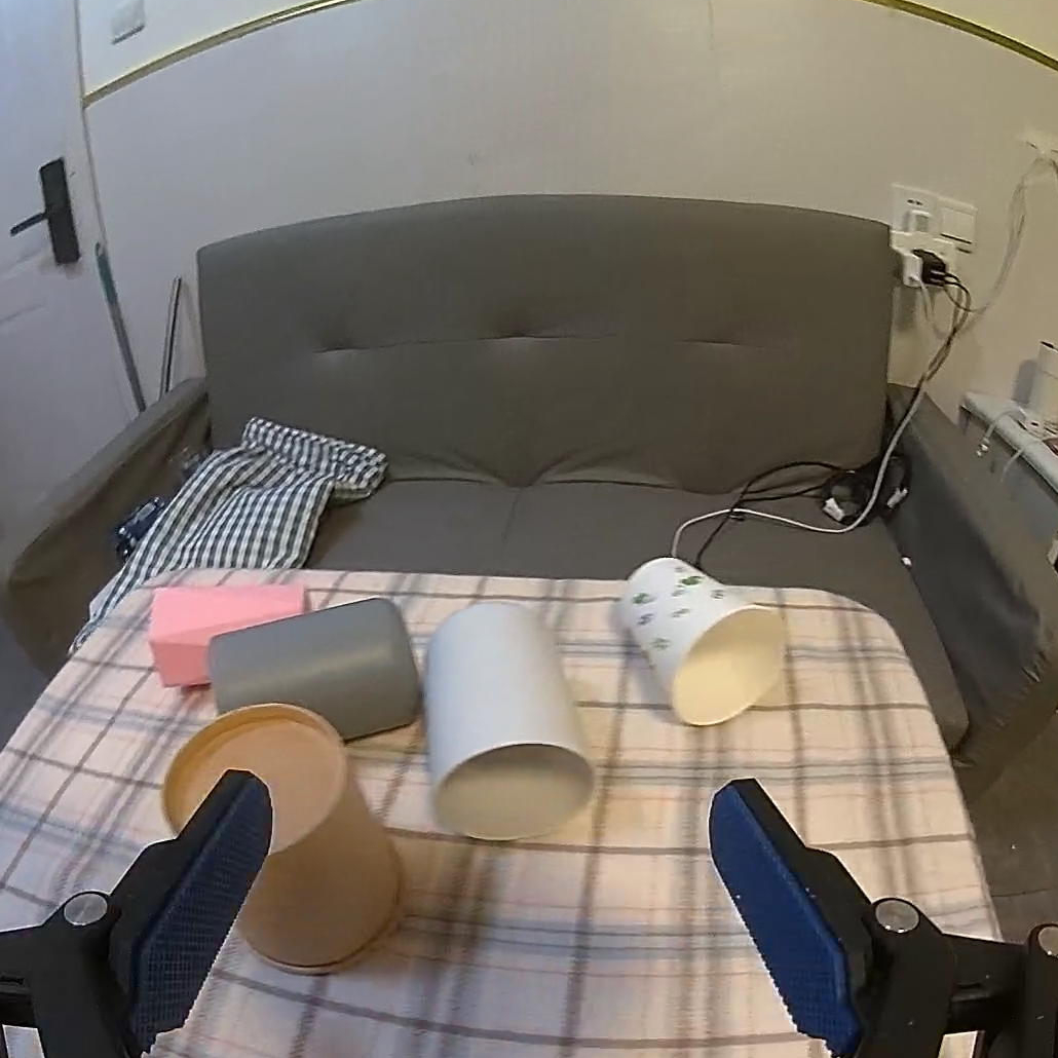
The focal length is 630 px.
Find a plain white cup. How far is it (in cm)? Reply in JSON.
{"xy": [473, 663], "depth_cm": 28.5}
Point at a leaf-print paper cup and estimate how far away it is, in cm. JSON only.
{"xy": [707, 672], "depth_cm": 32.9}
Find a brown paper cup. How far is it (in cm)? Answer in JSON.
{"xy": [325, 895], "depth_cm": 20.8}
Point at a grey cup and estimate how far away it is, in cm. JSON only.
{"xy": [341, 663], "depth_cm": 30.2}
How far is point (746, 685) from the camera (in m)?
0.33
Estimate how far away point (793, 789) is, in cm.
28.5
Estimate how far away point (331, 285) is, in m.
0.90
